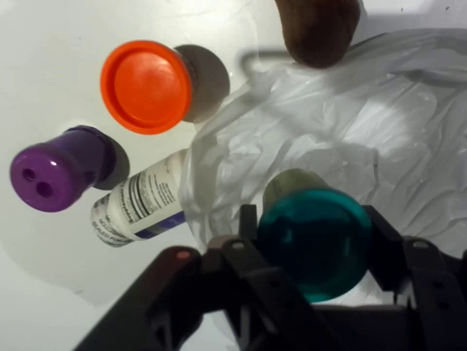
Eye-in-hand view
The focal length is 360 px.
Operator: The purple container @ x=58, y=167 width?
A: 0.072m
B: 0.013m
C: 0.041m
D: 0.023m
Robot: C
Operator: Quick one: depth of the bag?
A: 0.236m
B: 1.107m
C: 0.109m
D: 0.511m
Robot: A
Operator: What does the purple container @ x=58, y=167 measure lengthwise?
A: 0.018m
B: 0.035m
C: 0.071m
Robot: C
